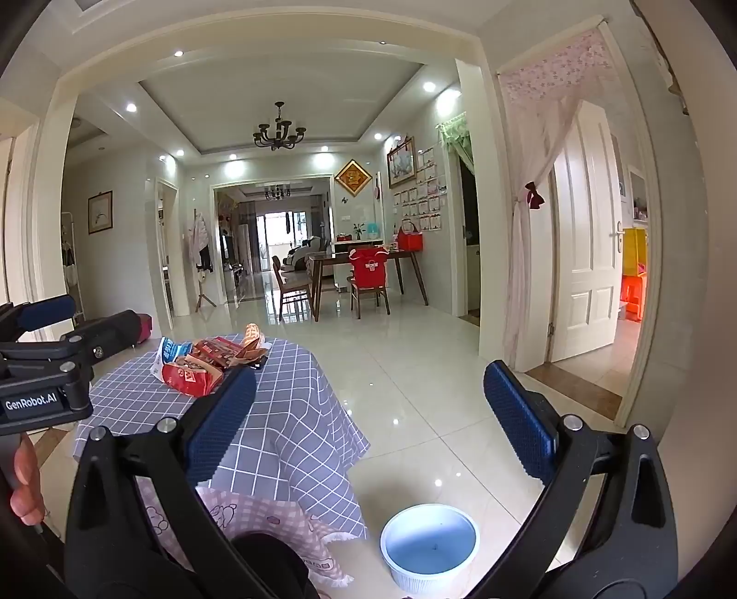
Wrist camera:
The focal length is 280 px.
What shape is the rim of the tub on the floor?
Round
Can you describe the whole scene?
This is a bright home interior with glossy pale floor tiles, a dark chandelier and a dining area with chairs further back. In the foreground a checked cloth covers a table with some colourful packaging on it, and a light blue tub stands on the floor. Black gripper parts with dark blue pads frame the view.
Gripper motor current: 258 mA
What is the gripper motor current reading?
258 mA
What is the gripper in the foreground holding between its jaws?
Nothing, the jaws are empty
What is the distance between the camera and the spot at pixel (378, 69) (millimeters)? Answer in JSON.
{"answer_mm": 2188}
